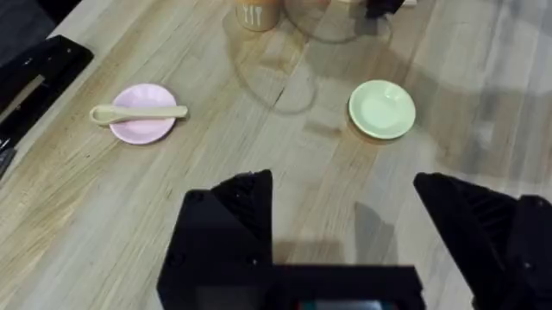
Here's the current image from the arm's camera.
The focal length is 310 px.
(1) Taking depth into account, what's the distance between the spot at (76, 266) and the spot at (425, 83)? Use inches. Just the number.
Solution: 17.9
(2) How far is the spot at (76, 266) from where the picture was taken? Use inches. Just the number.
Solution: 12.5
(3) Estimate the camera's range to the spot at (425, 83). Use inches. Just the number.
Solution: 15.9
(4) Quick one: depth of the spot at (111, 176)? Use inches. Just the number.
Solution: 13.8
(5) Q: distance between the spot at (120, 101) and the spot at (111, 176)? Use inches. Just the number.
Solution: 3.6
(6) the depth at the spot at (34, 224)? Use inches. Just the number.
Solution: 13.0
